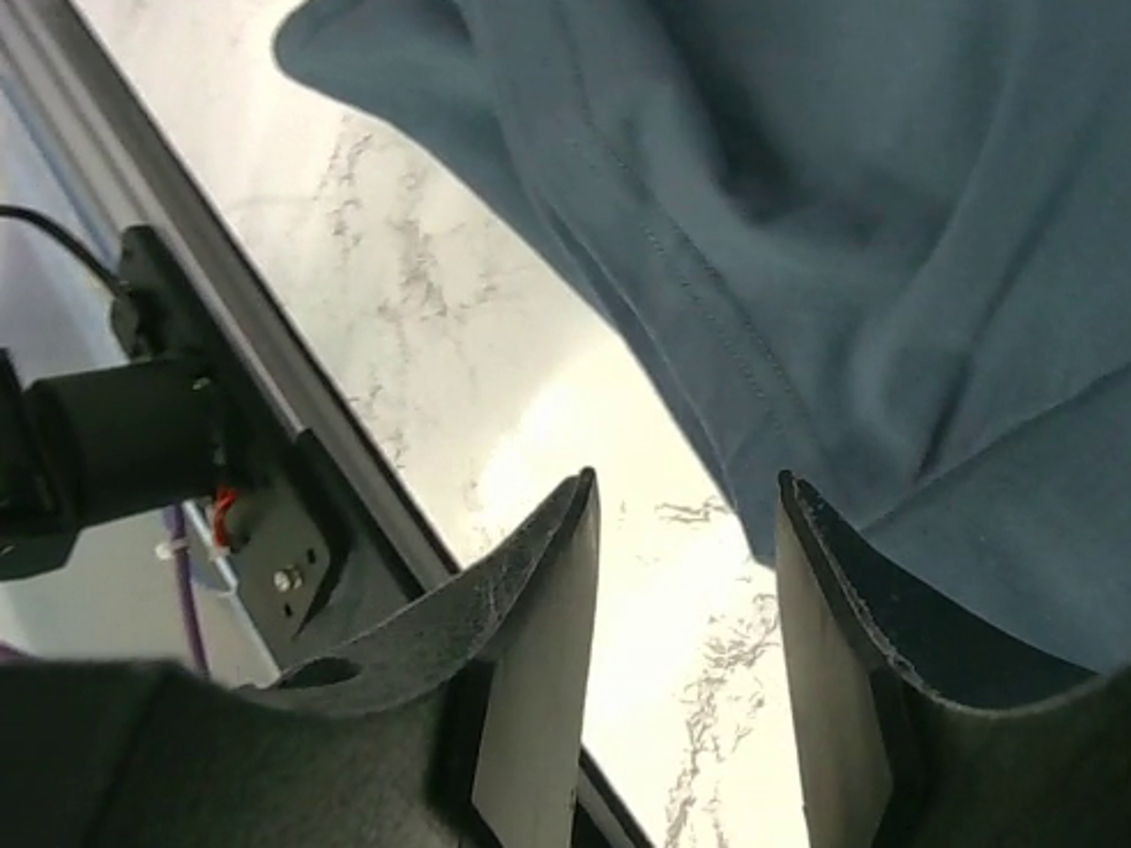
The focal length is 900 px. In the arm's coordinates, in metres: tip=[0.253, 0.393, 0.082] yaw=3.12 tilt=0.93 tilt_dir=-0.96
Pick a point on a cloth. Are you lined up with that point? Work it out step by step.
Cloth: pixel (984, 162)
Spot straight below the gripper: (862, 431)
Gap right in the picture ≈ 0.028 m
Gap up in the picture ≈ 0.056 m
Picture right, in the arm's axes = (cos(yaw), sin(yaw)) = (cos(3.12), sin(3.12)) = (-1.000, 0.022)
Picture up, in the arm's axes = (-sin(yaw), cos(yaw)) = (-0.022, -1.000)
Move = gap right · picture right + gap up · picture up = 0.028 · (-1.000, 0.022) + 0.056 · (-0.022, -1.000) = (-0.029, -0.055) m
New position = tip + move = (0.253, 0.393) + (-0.029, -0.055) = (0.224, 0.338) m
Distance to move = √((-0.029)² + (-0.055)²) = 0.062 m
Lined up (within 0.02 m)? 0.062 ≥ 0.02, so no
